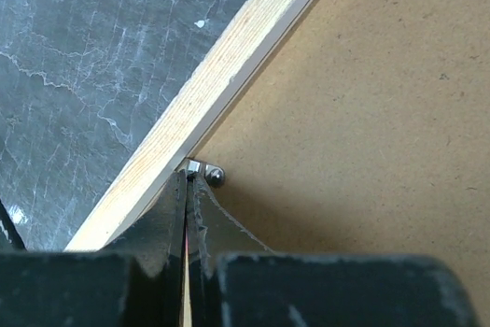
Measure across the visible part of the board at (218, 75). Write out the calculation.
Physical span ≈ 1.7 cm
Endpoints: (201, 62), (240, 92)
Span in the image = sqrt((240 - 201)^2 + (92 - 62)^2) = 49 px
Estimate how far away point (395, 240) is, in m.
0.114
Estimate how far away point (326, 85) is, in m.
0.129
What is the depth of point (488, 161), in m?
0.103
